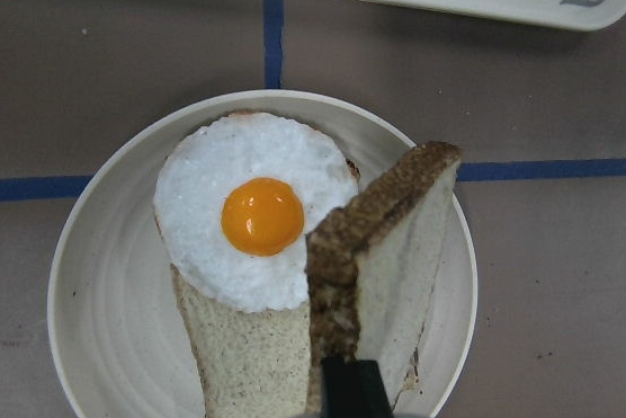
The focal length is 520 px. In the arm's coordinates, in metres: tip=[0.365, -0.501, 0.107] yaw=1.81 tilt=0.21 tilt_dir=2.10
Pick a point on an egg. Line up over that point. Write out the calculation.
Egg: at (258, 211)
Spot straight below the gripper: (299, 318)
Error right in the image: about -0.019 m
Error up in the image: about 0.052 m
Image right, in the arm's axes = (cos(yaw), sin(yaw)) = (cos(1.81), sin(1.81)) = (-0.237, 0.972)
Image up, in the arm's axes = (-sin(yaw), cos(yaw)) = (-0.972, -0.237)
Move = error right * image right + error up * image up = -0.019 * (-0.237, 0.972) + 0.052 * (-0.972, -0.237) = (-0.046, -0.031) m
Goal = tip + move = (0.365, -0.501) + (-0.046, -0.031) = (0.319, -0.532) m
Length of the move = sqrt((-0.046)^2 + (-0.031)^2) = 0.055 m
Lined up already (within 0.02 m)? 0.055 >= 0.02, so no
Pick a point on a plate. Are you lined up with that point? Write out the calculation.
Plate: at (95, 317)
Spot straight below the gripper: (299, 318)
Error right in the image: about -0.092 m
Error up in the image: about 0.005 m
Image right, in the arm's axes = (cos(yaw), sin(yaw)) = (cos(1.81), sin(1.81)) = (-0.237, 0.972)
Image up, in the arm's axes = (-sin(yaw), cos(yaw)) = (-0.972, -0.237)
Move = error right * image right + error up * image up = -0.092 * (-0.237, 0.972) + 0.005 * (-0.972, -0.237) = (0.017, -0.091) m
Goal = tip + move = (0.365, -0.501) + (0.017, -0.091) = (0.382, -0.592) m
Length of the move = sqrt(0.017^2 + (-0.091)^2) = 0.093 m
Lined up (within 0.02 m)? 0.093 >= 0.02, so no
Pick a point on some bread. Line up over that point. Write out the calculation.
Bread: at (398, 249)
Spot straight below the gripper: (299, 318)
Error right in the image: about 0.018 m
Error up in the image: about 0.042 m
Image right, in the arm's axes = (cos(yaw), sin(yaw)) = (cos(1.81), sin(1.81)) = (-0.237, 0.972)
Image up, in the arm's axes = (-sin(yaw), cos(yaw)) = (-0.972, -0.237)
Move = error right * image right + error up * image up = 0.018 * (-0.237, 0.972) + 0.042 * (-0.972, -0.237) = (-0.045, 0.008) m
Goal = tip + move = (0.365, -0.501) + (-0.045, 0.008) = (0.320, -0.493) m
Length of the move = sqrt((-0.045)^2 + 0.008^2) = 0.046 m
Lined up already (within 0.02 m)? 0.046 >= 0.02, so no
